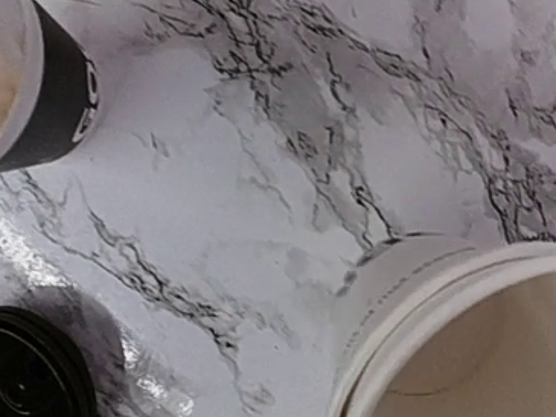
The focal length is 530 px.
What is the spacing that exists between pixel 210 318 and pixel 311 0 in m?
0.169

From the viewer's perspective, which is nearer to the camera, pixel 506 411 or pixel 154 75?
pixel 506 411

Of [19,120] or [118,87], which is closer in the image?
[19,120]

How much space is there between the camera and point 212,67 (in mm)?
254

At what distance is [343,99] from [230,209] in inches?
3.05

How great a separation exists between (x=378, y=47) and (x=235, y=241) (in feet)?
0.395

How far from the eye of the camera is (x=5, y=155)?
0.173 meters

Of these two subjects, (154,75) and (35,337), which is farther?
(154,75)

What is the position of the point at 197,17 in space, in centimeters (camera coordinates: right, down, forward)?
(-4.2, -9.6, 25.3)

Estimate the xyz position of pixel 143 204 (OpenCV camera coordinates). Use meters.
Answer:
(-0.068, -0.002, 0.260)

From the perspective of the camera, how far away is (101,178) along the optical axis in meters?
0.259

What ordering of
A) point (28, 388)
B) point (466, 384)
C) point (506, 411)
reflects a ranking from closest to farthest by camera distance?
point (506, 411) < point (466, 384) < point (28, 388)

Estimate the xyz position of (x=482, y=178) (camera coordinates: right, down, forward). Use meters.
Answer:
(0.105, -0.015, 0.256)

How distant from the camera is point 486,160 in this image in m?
0.255

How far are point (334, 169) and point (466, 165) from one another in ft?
0.225

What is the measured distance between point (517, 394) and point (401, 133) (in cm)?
14.2

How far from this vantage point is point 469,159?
0.838 feet

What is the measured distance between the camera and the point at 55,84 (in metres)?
0.183

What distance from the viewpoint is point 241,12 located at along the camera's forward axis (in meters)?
0.252

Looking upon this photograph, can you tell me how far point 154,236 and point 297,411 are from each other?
0.118m

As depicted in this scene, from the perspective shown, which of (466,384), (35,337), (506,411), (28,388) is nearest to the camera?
(506,411)

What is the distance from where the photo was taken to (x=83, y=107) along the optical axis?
0.728ft

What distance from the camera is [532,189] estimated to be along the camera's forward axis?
0.256 metres
